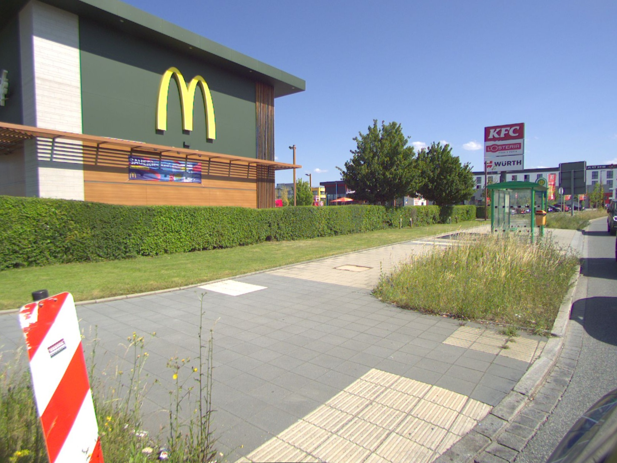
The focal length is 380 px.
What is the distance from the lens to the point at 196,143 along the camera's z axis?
19.3m

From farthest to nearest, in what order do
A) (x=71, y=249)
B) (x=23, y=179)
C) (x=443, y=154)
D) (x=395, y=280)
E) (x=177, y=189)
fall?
(x=443, y=154)
(x=177, y=189)
(x=23, y=179)
(x=71, y=249)
(x=395, y=280)

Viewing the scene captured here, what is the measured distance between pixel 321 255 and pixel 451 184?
22.9 metres

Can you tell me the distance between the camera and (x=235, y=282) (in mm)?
7810

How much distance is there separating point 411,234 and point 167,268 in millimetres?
13392

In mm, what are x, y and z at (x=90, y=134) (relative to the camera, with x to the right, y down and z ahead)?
(-8848, -3795, 14971)

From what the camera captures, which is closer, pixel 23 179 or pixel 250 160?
pixel 23 179

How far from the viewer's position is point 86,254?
970cm

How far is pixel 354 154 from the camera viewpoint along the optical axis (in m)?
26.5

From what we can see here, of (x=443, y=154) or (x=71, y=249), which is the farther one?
(x=443, y=154)

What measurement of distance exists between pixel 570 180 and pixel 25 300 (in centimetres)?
5206

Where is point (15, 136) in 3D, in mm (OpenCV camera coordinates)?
(-10733, -3359, 13394)

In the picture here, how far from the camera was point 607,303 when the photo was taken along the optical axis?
7.07 m

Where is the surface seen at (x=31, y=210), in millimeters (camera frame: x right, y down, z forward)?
(-6536, -485, 8659)

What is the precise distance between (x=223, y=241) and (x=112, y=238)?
12.3ft

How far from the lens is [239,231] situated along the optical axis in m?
13.6

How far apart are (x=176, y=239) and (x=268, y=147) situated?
42.6ft

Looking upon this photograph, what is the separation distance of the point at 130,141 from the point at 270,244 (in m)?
7.25

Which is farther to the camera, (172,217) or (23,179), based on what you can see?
(23,179)

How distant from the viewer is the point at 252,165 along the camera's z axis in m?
22.4

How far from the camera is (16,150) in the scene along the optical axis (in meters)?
14.9

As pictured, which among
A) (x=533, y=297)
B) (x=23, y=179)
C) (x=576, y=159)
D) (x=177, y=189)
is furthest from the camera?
(x=576, y=159)

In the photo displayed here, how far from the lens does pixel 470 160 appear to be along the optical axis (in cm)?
3208
